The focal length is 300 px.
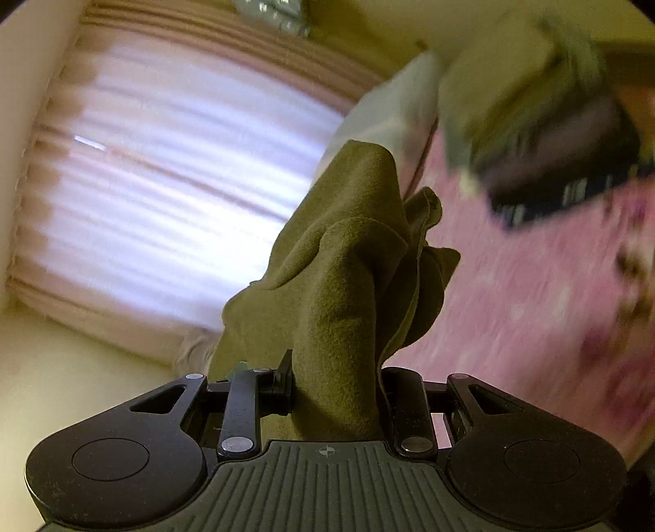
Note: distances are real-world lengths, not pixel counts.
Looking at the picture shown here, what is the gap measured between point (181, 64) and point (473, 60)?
6.402ft

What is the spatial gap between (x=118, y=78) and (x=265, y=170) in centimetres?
129.0

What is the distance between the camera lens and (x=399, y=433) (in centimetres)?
6.2

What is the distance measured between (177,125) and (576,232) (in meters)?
2.011

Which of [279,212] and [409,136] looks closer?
[409,136]

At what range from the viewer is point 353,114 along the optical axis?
115.4 centimetres

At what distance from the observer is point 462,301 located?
0.533 metres

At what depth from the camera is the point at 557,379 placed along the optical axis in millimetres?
316

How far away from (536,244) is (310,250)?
443 millimetres

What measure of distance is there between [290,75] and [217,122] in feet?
1.799

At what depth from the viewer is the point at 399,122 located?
0.768 metres

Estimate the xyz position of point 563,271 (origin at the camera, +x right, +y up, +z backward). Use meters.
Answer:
(0.343, 0.019, -0.354)

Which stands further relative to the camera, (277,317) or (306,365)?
(277,317)

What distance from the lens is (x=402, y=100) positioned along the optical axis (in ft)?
2.560

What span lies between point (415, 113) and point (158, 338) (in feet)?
6.851

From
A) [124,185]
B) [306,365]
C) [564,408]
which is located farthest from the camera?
[124,185]

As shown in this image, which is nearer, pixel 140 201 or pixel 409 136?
pixel 409 136

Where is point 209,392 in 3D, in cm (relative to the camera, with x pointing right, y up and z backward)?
(-3.6, -3.3, -8.4)

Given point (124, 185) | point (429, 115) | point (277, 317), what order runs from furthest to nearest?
point (124, 185)
point (429, 115)
point (277, 317)

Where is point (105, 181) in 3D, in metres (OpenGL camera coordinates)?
(-1.484, 0.691, -1.561)

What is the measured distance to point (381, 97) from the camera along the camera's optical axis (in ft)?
3.095

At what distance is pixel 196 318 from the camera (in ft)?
6.448

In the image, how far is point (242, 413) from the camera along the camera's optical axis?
0.229ft
